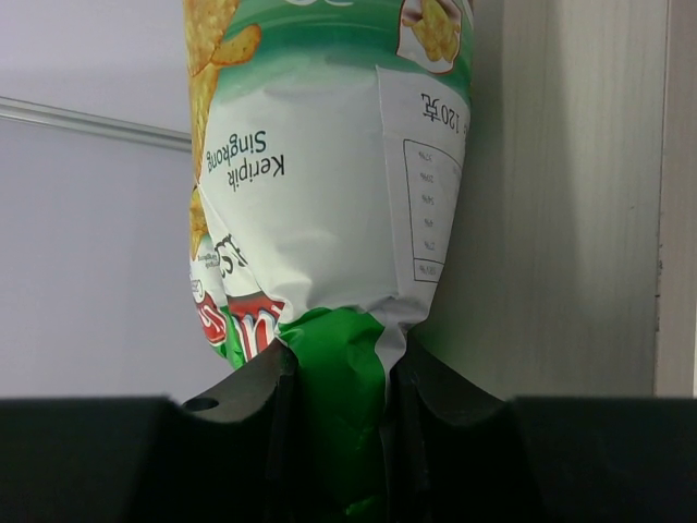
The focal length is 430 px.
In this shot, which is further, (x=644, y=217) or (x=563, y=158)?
(x=563, y=158)

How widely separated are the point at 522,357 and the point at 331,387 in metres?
0.074

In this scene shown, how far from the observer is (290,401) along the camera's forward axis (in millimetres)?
80

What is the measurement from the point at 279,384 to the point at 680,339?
92mm

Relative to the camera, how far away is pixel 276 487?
66 millimetres

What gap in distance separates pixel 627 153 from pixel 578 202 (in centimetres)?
1.7

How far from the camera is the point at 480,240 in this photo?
0.502 feet

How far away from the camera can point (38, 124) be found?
75.2cm

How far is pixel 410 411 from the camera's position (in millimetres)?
74

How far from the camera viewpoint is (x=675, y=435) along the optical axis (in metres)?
0.032

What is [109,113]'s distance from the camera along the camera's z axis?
0.759 metres

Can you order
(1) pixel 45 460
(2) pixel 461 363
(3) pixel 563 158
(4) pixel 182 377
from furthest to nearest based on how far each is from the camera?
(4) pixel 182 377 > (2) pixel 461 363 > (3) pixel 563 158 > (1) pixel 45 460

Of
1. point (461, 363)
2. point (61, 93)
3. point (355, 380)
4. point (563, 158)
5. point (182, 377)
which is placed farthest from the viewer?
point (182, 377)

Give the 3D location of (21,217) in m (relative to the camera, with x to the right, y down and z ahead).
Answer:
(-0.581, -0.086, 0.738)

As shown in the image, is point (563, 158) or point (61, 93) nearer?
point (563, 158)

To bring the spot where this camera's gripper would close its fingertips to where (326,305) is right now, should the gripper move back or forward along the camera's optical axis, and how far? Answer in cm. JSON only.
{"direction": "back", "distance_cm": 5.3}

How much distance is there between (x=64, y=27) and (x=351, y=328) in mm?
605

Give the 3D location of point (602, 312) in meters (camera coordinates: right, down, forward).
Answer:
(0.067, 0.012, 0.113)

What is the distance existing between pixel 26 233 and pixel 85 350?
229 mm

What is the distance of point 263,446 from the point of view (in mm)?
61

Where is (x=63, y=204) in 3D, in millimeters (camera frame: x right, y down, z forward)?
(-523, -112, 764)

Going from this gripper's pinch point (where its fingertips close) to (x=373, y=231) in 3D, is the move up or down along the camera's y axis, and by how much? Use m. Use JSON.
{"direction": "up", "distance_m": 0.027}

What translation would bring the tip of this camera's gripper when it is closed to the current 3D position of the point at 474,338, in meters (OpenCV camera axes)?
(0.045, 0.007, 0.004)

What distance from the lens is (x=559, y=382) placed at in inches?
4.87

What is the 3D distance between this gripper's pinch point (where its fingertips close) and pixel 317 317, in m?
0.054

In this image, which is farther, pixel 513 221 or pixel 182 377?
pixel 182 377
